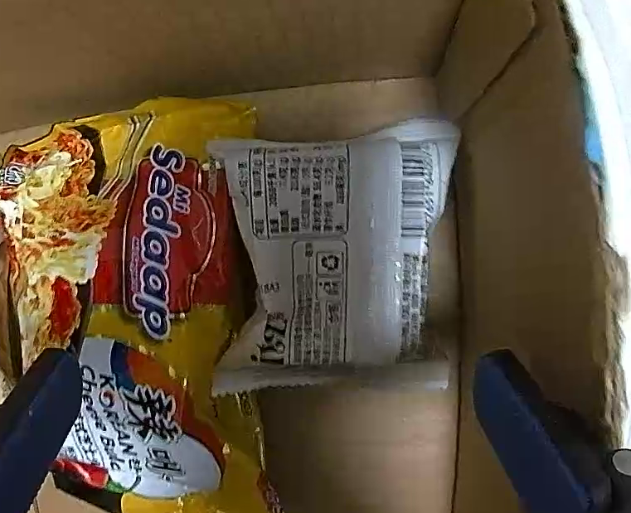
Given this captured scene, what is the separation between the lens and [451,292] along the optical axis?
175 mm

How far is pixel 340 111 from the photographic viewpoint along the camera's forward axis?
0.180m

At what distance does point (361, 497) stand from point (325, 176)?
4.97 inches

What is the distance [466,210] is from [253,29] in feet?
0.287

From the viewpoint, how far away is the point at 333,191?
0.147 metres

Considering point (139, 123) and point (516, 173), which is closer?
point (516, 173)

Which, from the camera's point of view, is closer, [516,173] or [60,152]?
[516,173]

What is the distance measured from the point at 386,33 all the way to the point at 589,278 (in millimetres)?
94

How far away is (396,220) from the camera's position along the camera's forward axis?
0.147 meters

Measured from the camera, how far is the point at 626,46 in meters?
0.188

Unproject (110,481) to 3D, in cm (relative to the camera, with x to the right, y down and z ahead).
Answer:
(-7.5, 8.7, 16.8)

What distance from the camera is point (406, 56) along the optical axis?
158 mm

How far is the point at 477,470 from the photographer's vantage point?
16.1cm

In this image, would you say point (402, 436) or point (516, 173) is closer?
point (516, 173)

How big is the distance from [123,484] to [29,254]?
9.2cm

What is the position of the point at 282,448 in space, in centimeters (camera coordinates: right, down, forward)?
(-1.2, 7.5, 18.8)

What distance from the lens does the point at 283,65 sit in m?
0.160

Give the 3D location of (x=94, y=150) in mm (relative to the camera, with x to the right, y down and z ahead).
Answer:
(-79, -37, 167)

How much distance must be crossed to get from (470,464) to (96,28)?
18.5 cm

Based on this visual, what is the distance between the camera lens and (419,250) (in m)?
0.148

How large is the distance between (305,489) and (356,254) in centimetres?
10.2
